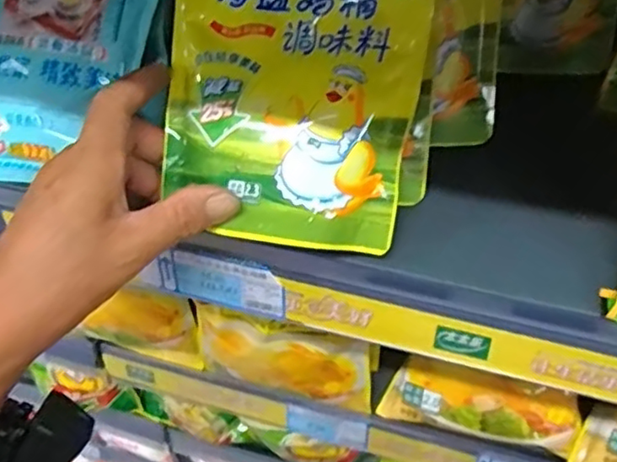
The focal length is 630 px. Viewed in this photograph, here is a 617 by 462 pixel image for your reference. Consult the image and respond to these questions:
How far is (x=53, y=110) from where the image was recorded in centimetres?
42.0

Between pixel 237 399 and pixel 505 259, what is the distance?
319 mm

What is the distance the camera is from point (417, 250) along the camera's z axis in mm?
364

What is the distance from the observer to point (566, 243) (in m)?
0.354

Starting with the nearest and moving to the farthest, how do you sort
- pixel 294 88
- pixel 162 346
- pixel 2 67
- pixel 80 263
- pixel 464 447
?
1. pixel 80 263
2. pixel 294 88
3. pixel 2 67
4. pixel 464 447
5. pixel 162 346

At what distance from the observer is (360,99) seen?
0.334 m

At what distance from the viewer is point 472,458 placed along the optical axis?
52.2 cm

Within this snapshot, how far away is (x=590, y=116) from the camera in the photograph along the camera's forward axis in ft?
1.554

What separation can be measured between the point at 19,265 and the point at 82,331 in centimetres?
31.7

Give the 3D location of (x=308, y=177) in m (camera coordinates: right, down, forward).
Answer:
(0.000, -0.028, 0.334)

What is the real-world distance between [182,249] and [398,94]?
0.159m

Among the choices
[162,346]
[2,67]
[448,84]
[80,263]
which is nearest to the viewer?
[80,263]

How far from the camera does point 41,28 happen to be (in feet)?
1.367

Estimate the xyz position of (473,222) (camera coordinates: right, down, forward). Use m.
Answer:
(0.097, -0.005, 0.370)

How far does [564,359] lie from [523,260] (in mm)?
57

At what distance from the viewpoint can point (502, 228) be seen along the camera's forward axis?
1.203ft

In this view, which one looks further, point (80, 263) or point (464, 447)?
point (464, 447)

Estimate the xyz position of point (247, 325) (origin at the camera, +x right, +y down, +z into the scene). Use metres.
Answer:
(-0.047, 0.073, 0.493)

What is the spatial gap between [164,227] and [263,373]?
0.235 m

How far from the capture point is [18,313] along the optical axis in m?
0.298

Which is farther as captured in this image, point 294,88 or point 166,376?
point 166,376

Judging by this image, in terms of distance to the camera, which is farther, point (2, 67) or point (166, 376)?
point (166, 376)

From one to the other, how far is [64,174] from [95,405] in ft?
1.707
